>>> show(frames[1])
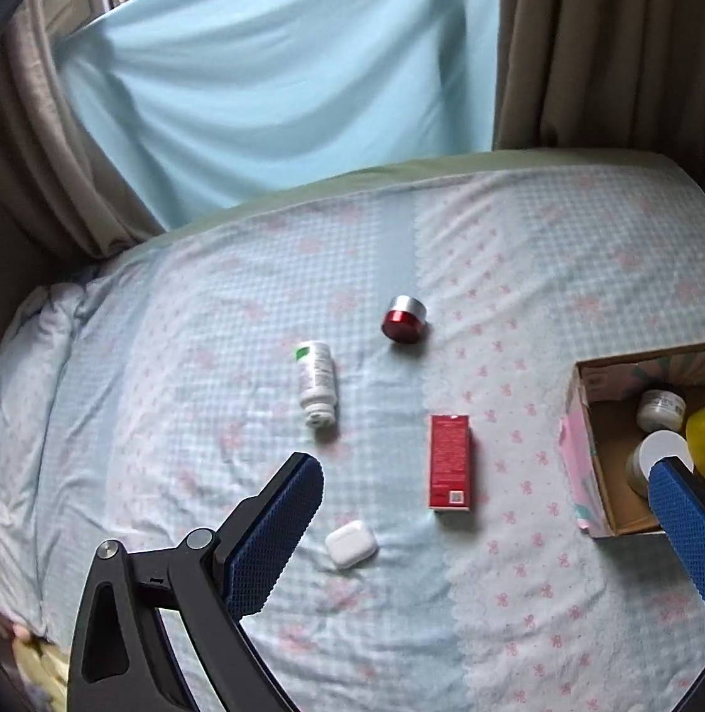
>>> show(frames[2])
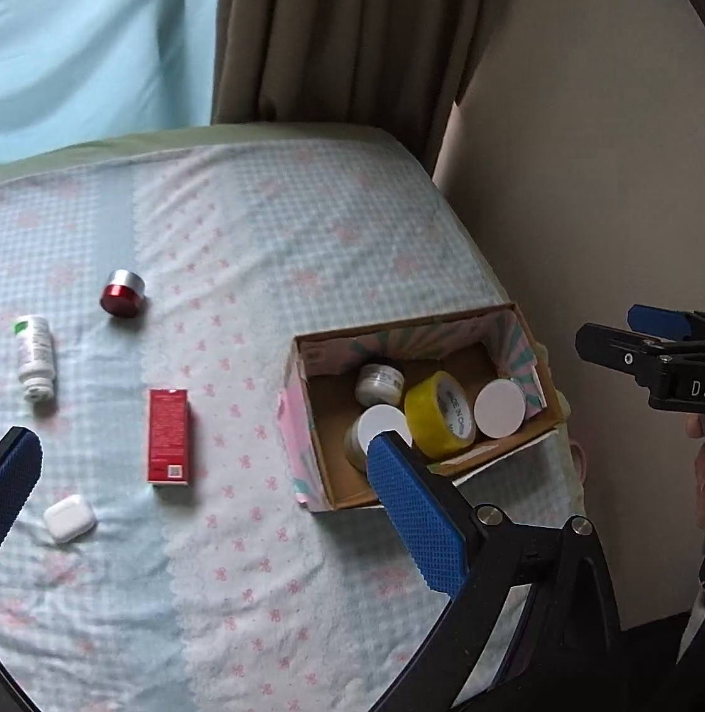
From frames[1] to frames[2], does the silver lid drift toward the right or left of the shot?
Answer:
left
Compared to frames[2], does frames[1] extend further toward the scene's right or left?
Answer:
left
